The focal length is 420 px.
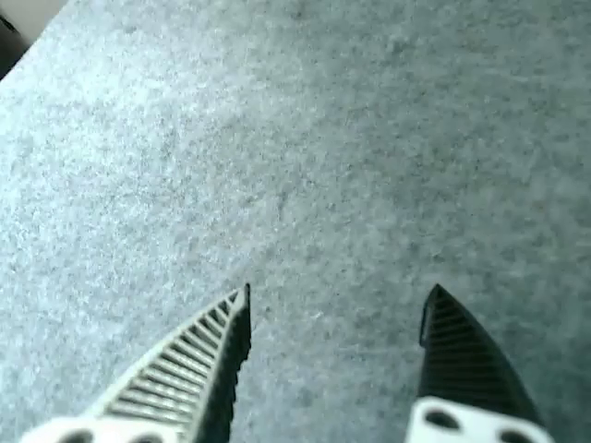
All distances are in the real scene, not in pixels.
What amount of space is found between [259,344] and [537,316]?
107 mm

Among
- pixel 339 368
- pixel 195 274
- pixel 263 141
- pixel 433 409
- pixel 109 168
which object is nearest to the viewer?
pixel 433 409

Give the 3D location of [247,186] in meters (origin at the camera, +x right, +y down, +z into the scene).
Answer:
(-0.025, -0.019, 0.218)

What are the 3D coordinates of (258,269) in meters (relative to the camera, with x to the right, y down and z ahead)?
(-0.017, 0.022, 0.195)

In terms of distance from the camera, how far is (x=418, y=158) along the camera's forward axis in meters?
0.192

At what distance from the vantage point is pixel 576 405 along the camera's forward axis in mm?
133

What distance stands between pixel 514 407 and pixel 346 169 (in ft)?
0.456

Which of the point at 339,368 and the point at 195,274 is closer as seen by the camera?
the point at 339,368

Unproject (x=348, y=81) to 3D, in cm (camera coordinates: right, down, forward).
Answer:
(2.9, -7.7, 22.8)

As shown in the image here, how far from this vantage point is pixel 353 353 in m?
0.164

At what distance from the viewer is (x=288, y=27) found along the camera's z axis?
10.49 inches

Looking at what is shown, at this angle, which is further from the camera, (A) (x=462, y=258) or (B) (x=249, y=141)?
(B) (x=249, y=141)

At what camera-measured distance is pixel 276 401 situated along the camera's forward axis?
0.543ft

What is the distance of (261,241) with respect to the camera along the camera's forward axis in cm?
20.1

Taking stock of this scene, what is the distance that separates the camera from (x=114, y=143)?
0.272 meters

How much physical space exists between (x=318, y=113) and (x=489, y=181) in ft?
0.310

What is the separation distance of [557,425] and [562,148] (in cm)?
10.7

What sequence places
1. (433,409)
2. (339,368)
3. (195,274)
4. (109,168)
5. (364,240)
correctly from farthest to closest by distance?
1. (109,168)
2. (195,274)
3. (364,240)
4. (339,368)
5. (433,409)

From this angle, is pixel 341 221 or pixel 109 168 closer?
pixel 341 221

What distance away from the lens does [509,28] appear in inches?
8.26

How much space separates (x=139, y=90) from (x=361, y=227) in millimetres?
194

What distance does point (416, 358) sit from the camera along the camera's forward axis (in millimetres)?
155

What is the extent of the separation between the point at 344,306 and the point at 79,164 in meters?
0.204
